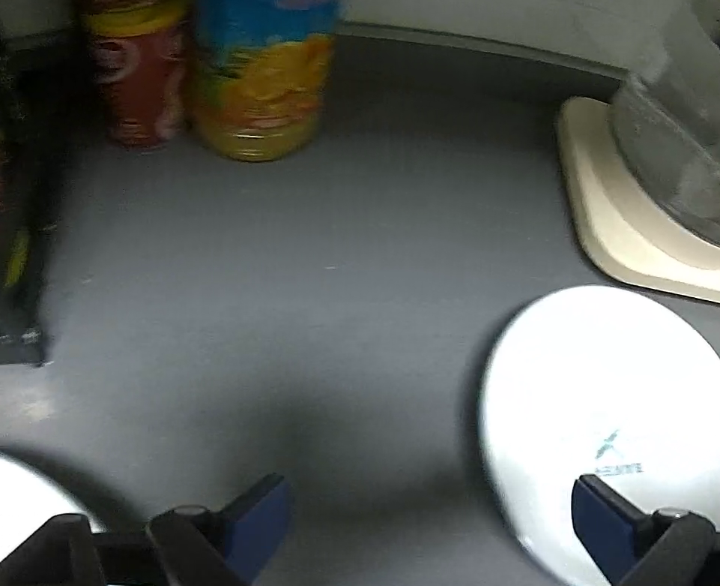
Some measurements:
Query: distance from camera to the point at <112, 513>?
Result: Around 22.2 cm.
Query: distance from camera to the point at <561, 572>?
Result: Around 21.1 cm.
Query: distance from camera to the point at <325, 233>?
Result: Around 31.6 cm.
Query: distance from camera to the point at <456, 414>?
Result: Around 27.4 cm.
Query: distance from camera to the point at <356, 571>?
Result: Around 22.7 cm.
